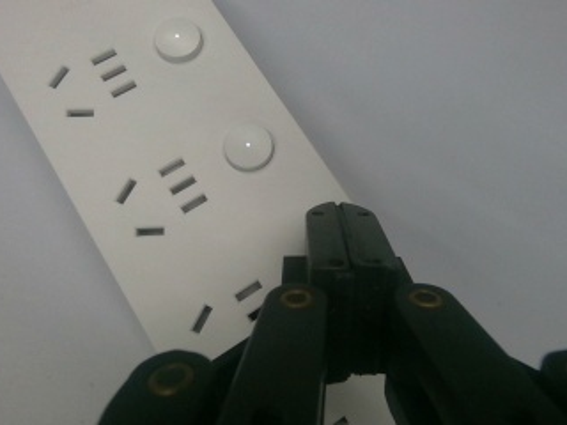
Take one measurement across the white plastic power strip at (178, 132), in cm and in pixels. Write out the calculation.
Real size ≈ 6.6 cm
Endpoints: (70, 195), (267, 82)
Apparent size = √((267 − 70)² + (195 − 82)²) = 227 px
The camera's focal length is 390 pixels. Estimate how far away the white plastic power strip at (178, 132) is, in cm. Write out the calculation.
Depth = focal length × real size ÷ apparent size = 390 × 6.6 ÷ 227 = 11.3 cm
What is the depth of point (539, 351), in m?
0.14
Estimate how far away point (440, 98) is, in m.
0.16
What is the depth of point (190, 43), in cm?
11.9
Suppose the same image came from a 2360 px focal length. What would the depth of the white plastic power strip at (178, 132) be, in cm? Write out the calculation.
Depth = focal length × real size ÷ apparent size = 2360 × 6.6 ÷ 227 = 68.6 cm
